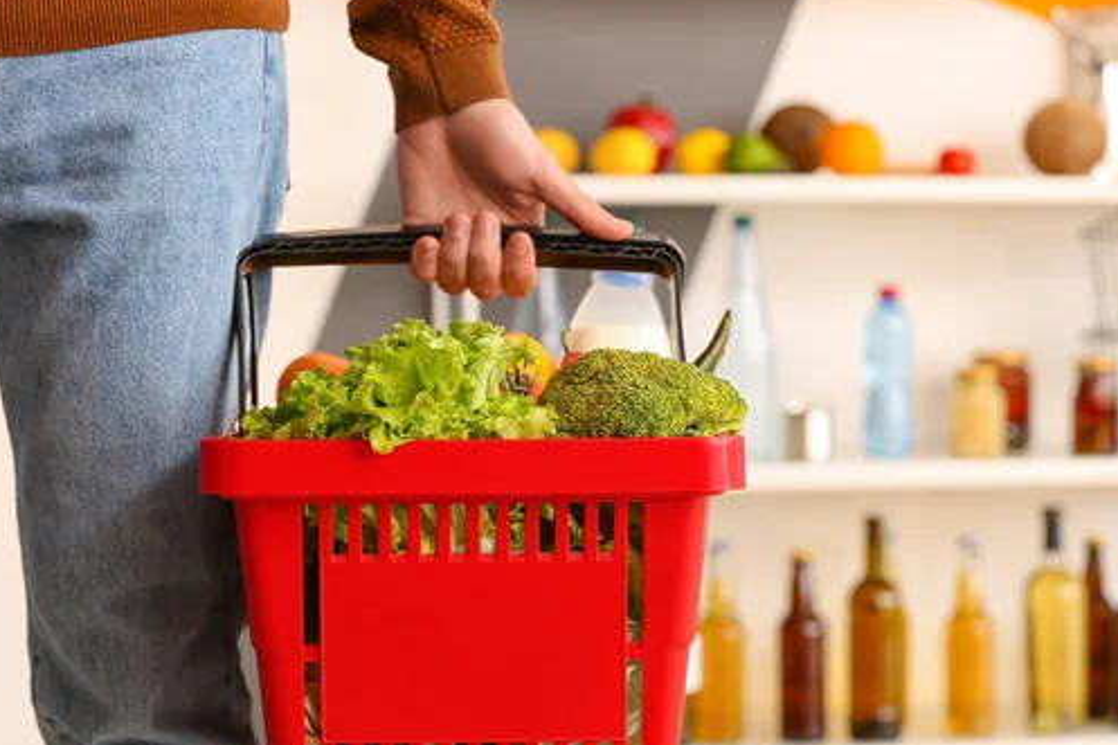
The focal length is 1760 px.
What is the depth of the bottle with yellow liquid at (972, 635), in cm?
286.1
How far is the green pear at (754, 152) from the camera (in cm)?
271.5
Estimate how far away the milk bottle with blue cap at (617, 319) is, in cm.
142.0
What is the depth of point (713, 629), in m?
2.795
